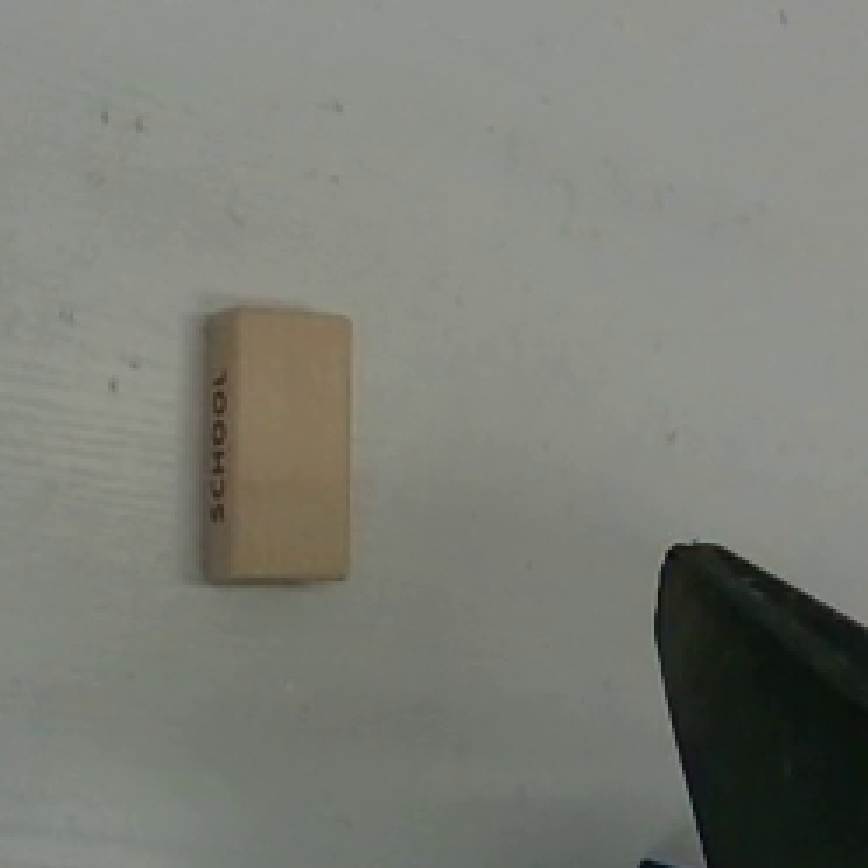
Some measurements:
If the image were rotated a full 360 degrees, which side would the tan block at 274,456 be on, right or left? left
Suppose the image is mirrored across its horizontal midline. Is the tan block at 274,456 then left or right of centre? left
